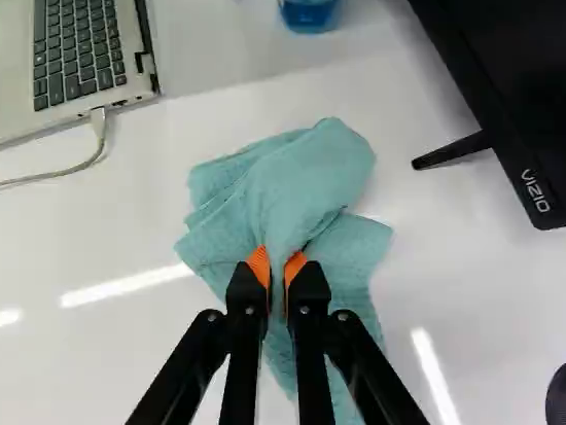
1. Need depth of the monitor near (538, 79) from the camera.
0.158m
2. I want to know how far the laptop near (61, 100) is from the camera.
0.246m
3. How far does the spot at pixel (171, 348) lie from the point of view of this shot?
0.198m
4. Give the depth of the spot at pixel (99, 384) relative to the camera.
0.189m
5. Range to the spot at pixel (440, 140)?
0.250m
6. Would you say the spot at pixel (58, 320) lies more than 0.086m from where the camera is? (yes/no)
Yes
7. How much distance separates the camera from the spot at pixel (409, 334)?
0.202m
